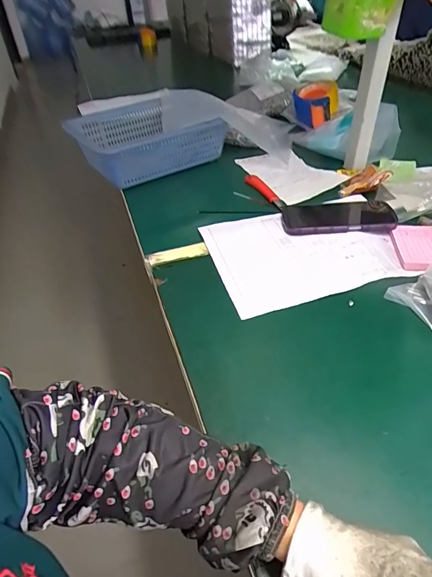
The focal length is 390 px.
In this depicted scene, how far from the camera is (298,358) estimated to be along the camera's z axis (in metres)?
0.464

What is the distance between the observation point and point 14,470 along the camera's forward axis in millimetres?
237

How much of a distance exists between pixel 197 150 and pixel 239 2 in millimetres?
1143

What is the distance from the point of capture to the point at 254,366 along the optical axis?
18.77 inches

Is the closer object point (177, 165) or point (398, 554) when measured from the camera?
point (398, 554)

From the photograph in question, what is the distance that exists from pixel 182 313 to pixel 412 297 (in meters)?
0.294

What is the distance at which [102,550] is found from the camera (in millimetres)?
497

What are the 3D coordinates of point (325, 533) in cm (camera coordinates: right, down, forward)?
(7.2, 16.0, 25.6)

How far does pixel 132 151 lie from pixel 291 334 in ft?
1.552

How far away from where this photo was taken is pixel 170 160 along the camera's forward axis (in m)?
0.778

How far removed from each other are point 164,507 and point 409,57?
4.945ft

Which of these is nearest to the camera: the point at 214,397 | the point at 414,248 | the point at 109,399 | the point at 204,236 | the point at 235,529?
the point at 235,529

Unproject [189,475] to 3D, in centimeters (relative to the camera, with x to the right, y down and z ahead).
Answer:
(-1.9, 13.3, 27.8)

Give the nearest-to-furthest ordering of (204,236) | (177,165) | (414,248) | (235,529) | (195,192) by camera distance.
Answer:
(235,529), (414,248), (204,236), (177,165), (195,192)

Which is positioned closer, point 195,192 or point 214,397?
point 214,397

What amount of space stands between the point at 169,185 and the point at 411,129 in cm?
63.3

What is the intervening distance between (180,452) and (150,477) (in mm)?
27

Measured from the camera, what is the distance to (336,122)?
30.58 inches

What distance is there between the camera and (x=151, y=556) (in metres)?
0.500

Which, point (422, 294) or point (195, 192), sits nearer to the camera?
point (422, 294)

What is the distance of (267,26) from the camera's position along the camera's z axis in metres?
1.646

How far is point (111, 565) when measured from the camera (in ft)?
1.619

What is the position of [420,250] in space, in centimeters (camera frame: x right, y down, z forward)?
(29.3, -5.4, 55.8)
